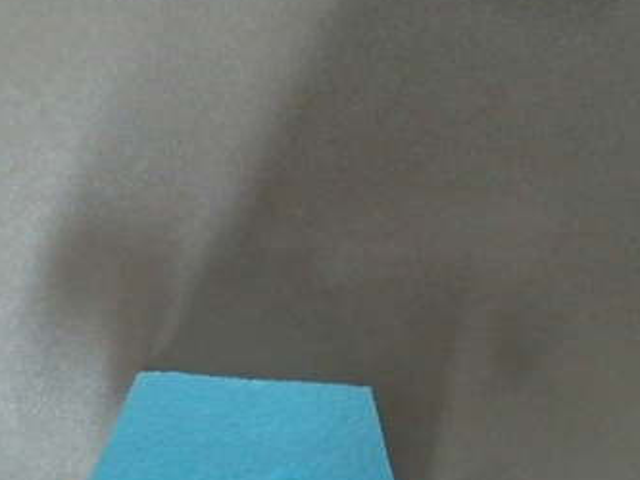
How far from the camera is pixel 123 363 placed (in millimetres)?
183

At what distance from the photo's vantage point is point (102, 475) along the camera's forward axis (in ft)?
0.43

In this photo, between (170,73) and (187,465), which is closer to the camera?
(187,465)

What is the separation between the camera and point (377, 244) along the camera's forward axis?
0.591 feet

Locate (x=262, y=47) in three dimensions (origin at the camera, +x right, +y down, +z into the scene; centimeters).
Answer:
(-1.3, -4.3, 16.9)

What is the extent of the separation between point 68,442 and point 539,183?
13.4 centimetres

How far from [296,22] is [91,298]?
0.267 feet

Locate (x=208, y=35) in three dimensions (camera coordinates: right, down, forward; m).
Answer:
(-0.025, -0.046, 0.168)

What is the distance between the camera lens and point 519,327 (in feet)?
0.61

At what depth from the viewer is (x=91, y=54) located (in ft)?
0.55

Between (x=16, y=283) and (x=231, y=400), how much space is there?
0.06m

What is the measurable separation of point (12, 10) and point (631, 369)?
171mm

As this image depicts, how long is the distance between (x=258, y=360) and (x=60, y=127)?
0.239 ft

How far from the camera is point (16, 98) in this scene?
0.17 metres

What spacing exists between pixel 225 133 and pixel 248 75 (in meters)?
0.01

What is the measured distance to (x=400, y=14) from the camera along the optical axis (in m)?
0.17

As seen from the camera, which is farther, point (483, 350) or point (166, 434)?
point (483, 350)

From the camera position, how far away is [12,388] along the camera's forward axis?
183 millimetres

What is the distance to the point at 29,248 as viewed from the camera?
0.18 metres

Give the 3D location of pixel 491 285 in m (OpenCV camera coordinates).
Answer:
(0.041, 0.011, 0.184)
